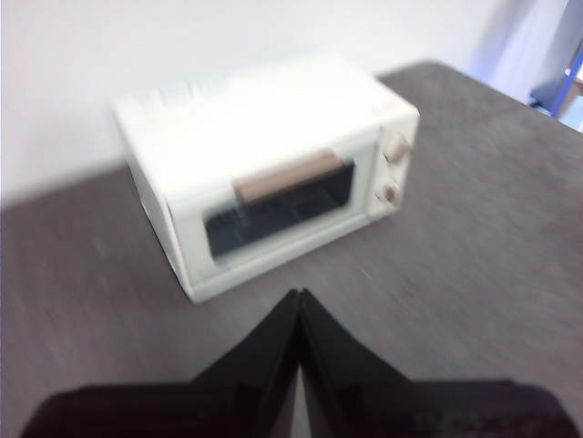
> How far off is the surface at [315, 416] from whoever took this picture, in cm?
9.4 cm.
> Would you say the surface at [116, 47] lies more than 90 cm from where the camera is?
No.
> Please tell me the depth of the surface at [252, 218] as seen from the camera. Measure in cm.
54.1 cm.
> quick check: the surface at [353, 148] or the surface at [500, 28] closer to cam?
The surface at [353, 148].
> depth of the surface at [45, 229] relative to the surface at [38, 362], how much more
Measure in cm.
15.8 cm.
